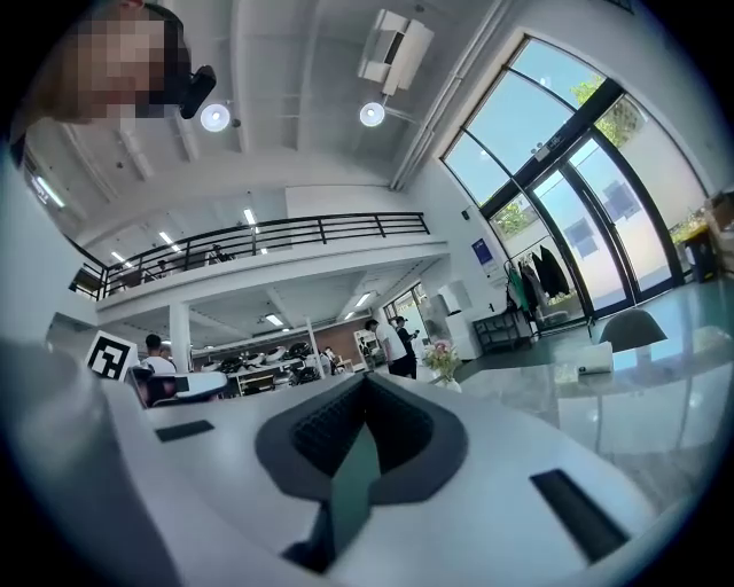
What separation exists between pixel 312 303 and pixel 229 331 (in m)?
3.210

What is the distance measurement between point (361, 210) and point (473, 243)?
8.838ft

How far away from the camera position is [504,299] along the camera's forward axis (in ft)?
9.383

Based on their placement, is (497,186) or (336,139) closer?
(497,186)

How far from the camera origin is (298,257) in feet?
8.943

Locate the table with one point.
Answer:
(642, 390)

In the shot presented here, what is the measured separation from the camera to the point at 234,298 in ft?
10.543

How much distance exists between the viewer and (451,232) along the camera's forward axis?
12.391ft

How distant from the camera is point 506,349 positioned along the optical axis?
2.794 meters

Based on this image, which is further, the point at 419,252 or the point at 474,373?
the point at 419,252

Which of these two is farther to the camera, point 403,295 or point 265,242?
point 403,295

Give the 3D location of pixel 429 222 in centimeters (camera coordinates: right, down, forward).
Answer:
(166.7, -177.6, 433.6)

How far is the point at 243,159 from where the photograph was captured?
135.06 inches

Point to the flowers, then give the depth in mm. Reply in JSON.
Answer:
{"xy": [438, 358], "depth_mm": 738}

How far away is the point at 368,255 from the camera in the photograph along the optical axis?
10.608ft

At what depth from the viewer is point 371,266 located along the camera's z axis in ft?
10.702

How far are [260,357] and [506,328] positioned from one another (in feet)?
14.087

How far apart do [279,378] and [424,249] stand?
3778 mm

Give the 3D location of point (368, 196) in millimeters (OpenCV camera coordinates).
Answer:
(41, -2504, 4361)
